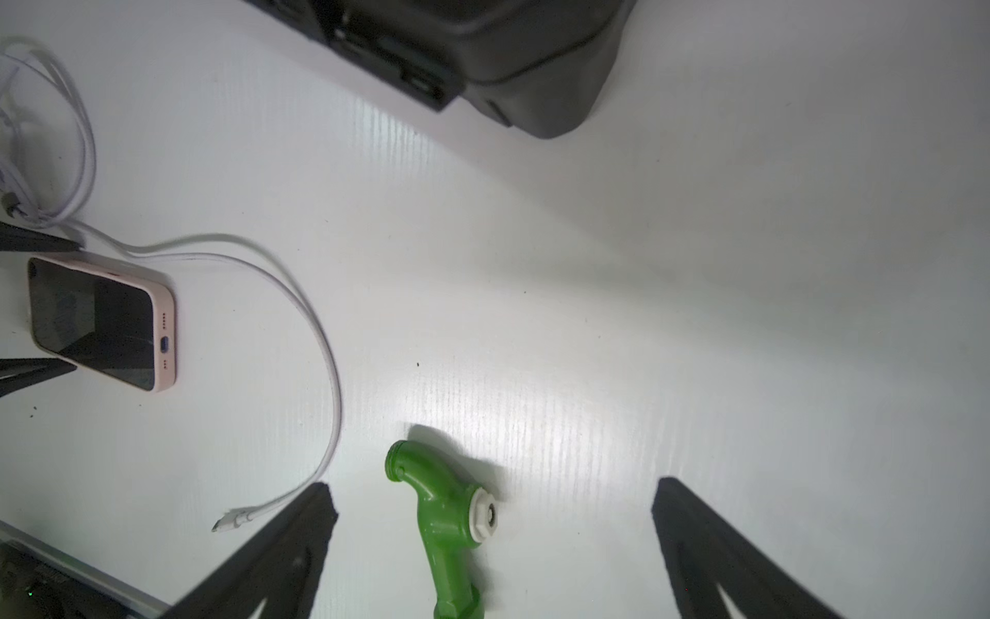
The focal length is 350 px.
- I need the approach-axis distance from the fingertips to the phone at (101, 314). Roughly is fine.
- 17 cm.
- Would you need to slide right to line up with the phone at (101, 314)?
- No.
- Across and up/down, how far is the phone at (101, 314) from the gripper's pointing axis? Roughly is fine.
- Left: 30 cm and down: 4 cm.
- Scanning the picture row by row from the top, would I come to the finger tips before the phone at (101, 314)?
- No.
